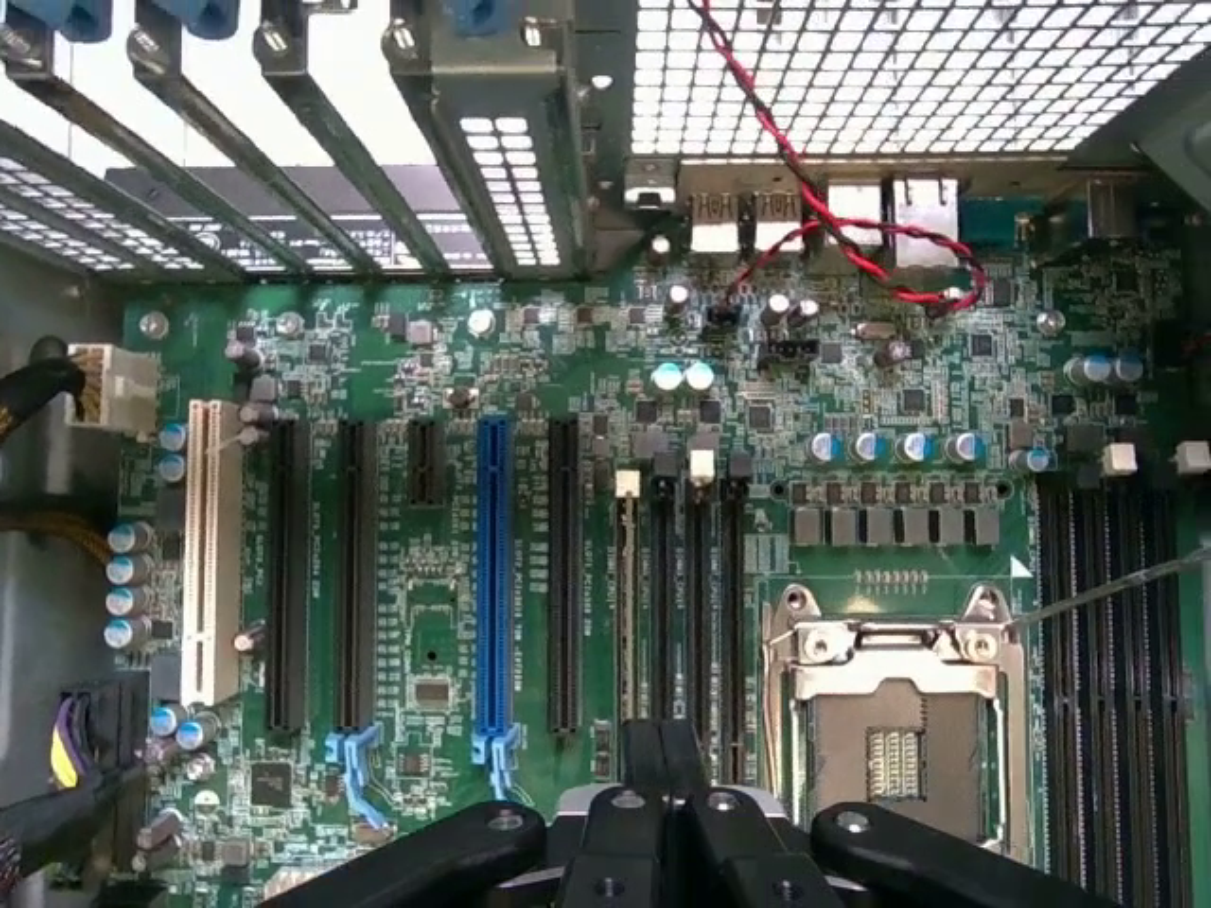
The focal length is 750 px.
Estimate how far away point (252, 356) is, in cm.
22.0
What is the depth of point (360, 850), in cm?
21.7
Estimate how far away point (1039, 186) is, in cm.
20.4
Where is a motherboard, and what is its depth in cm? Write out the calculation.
Position in the image: (473, 524)
Opposite edges: (119, 582), (1126, 572)
Span in pixels = sqrt((1126 - 119)^2 + (582 - 572)^2) = 1007 px
True span ≈ 29.2 cm
Distance from the camera = focal length * true span / span in pixels = 750 * 29.2 / 1007 = 21.7 cm
